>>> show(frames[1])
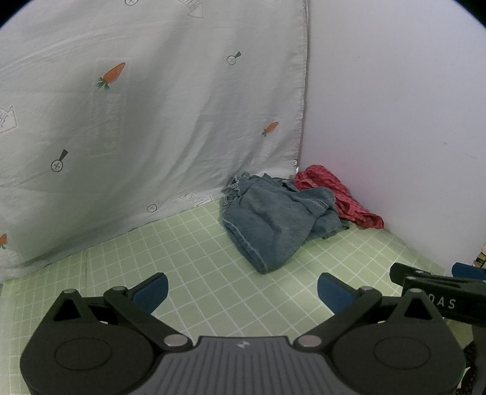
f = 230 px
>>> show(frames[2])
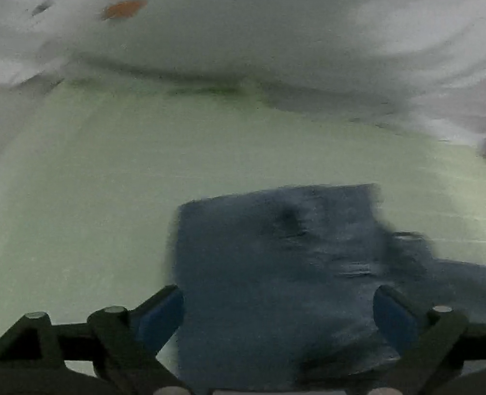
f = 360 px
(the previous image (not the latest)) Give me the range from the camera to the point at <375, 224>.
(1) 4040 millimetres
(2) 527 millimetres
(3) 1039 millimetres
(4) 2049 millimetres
2
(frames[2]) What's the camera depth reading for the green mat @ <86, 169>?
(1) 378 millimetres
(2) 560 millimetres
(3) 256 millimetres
1
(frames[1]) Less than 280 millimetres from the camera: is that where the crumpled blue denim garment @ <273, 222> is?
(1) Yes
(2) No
2
